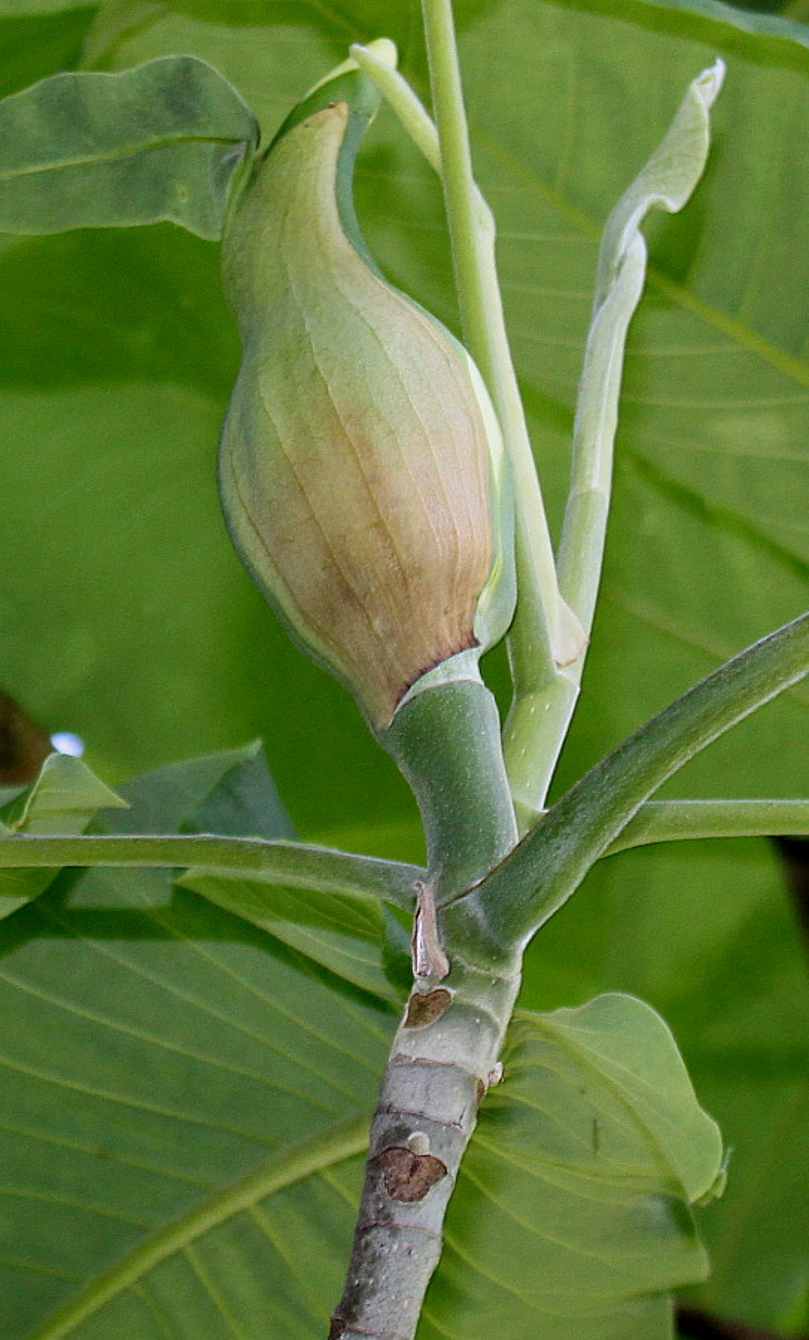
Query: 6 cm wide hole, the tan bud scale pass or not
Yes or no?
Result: yes
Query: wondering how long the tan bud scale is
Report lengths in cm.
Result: 7.4 cm
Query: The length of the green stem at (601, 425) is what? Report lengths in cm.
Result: 11.5 cm
